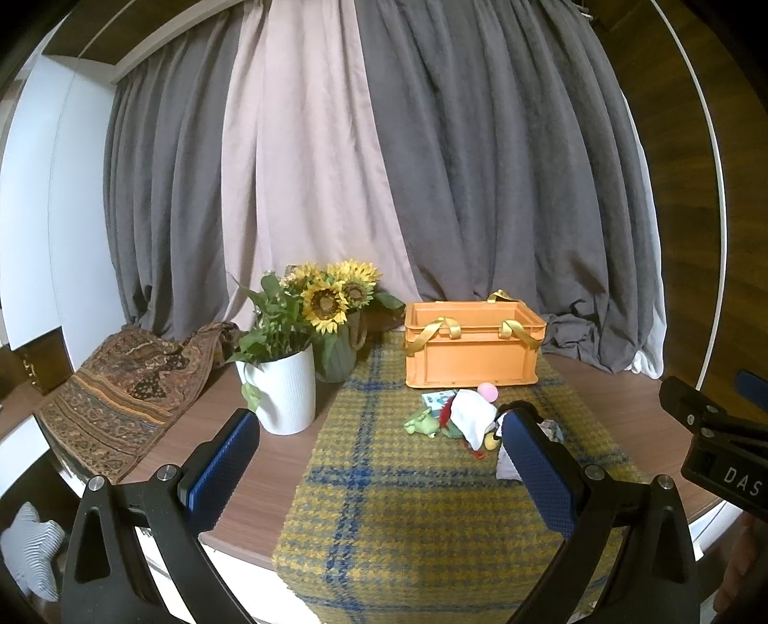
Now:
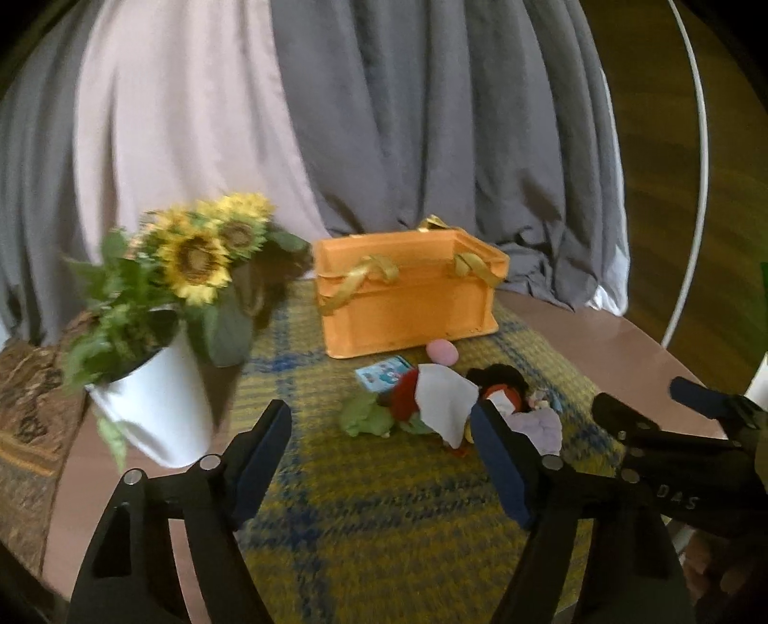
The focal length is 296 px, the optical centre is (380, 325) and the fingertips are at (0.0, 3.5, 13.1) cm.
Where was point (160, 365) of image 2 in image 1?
[295, 362]
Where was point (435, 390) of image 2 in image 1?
[465, 407]
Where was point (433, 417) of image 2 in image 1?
[460, 424]
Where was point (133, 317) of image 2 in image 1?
[282, 330]
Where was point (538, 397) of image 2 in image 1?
[544, 426]
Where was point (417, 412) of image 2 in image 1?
[450, 419]
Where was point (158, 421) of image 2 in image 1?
[282, 398]
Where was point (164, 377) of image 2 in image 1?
[296, 370]
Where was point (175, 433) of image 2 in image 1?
[289, 411]
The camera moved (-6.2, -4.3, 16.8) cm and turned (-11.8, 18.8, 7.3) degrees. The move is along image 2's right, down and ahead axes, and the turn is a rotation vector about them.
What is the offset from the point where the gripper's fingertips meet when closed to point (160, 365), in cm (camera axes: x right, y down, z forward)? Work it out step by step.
Same point in image 1: (295, 362)
Lens distortion: too large to triangulate
Estimated depth ≈ 21.9 cm
Right of the camera ≈ -20.6 cm
Down from the camera ≈ 3.7 cm
Offset = (right, down, depth) - fingertips = (-20.6, 3.7, 21.9) - (0.0, 3.5, 13.1) = (-20.6, 0.2, 8.8) cm
Is that point where the fingertips would close? no
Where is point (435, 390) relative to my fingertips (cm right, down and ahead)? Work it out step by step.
Same point in image 1: (465, 407)
Lens distortion: too large to triangulate
Estimated depth ≈ 27.7 cm
Right of the camera ≈ 5.3 cm
Down from the camera ≈ 6.2 cm
Offset = (right, down, depth) - fingertips = (5.3, 6.2, 27.7) - (0.0, 3.5, 13.1) = (5.3, 2.7, 14.6) cm
Is that point where the fingertips would close? no
